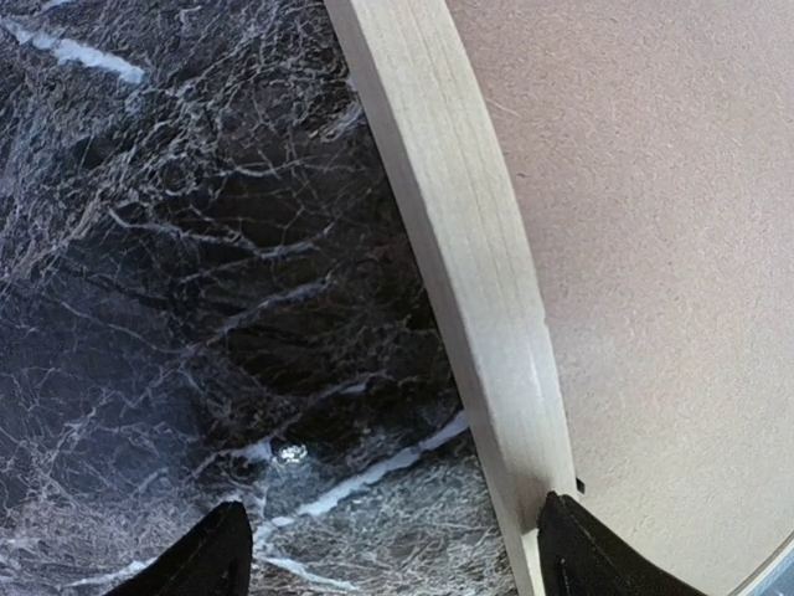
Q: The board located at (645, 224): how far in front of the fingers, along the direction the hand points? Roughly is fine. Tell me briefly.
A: Roughly 5 cm ahead of the tips.
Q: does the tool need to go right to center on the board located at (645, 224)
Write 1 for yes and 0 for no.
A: 1
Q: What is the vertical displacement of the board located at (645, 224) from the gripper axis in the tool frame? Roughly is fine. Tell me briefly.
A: Should be 6 cm up.
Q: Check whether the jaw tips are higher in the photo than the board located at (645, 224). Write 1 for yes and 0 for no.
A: 0.
